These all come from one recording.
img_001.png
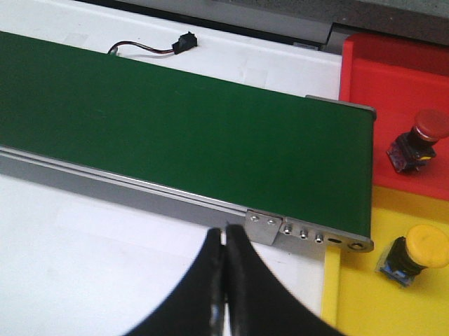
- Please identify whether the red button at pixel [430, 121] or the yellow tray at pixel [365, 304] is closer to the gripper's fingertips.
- the yellow tray
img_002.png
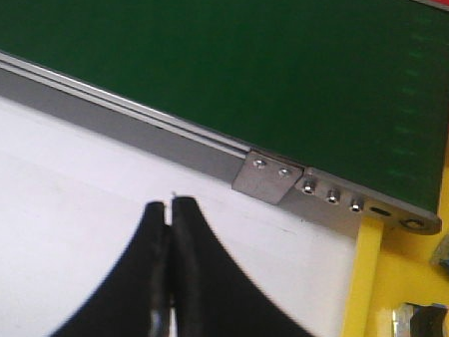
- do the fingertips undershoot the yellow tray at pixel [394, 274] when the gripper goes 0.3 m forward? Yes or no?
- no
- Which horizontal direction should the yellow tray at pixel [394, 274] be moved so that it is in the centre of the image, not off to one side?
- left
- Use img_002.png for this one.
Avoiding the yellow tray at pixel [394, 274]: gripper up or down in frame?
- up
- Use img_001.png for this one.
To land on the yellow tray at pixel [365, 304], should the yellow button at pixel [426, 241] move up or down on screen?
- down
